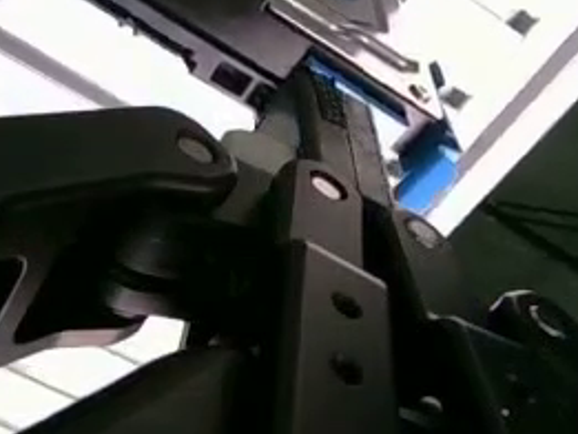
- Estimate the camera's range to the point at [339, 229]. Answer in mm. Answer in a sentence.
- The point at [339, 229] sits 114 millimetres from the camera.
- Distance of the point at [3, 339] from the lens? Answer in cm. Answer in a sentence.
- Seen from the camera, the point at [3, 339] lies at a depth of 9.9 centimetres.
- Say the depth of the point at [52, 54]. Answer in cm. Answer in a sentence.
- The point at [52, 54] has a depth from the camera of 34.2 centimetres.
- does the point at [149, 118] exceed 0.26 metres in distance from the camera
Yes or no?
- no
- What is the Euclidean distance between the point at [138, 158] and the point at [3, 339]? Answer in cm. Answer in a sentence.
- The distance separating the point at [138, 158] and the point at [3, 339] is roughly 2.6 centimetres.
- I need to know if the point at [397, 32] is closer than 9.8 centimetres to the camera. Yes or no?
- no
